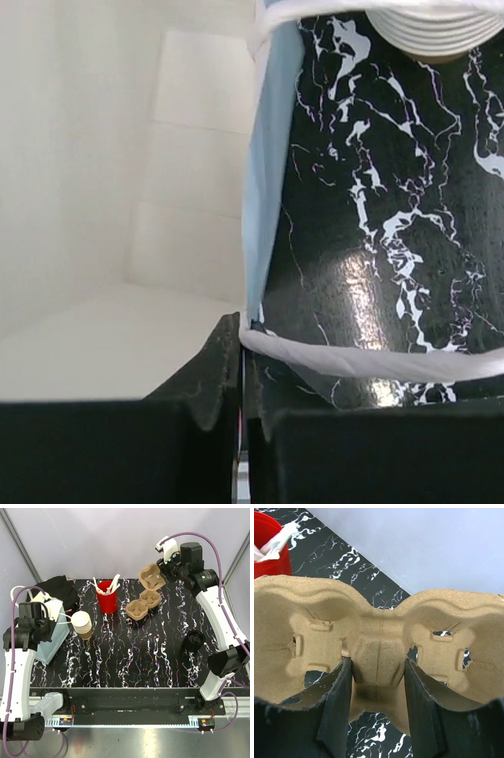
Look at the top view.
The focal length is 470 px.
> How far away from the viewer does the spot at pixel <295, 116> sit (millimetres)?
~376 millimetres
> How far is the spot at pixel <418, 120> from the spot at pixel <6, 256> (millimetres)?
~289 millimetres
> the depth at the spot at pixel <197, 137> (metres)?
~0.381 metres
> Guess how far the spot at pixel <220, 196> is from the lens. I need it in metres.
~0.389 metres
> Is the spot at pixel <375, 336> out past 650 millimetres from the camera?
No
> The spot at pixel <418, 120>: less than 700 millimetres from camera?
Yes
